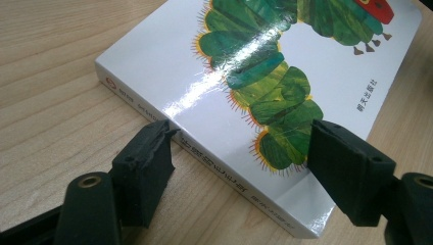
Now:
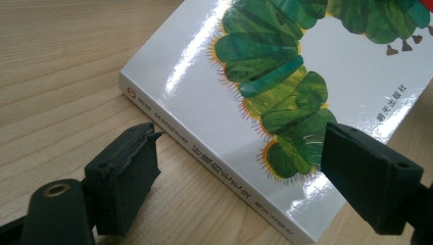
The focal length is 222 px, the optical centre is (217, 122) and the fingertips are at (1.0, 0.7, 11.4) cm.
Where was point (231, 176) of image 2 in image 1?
[224, 169]
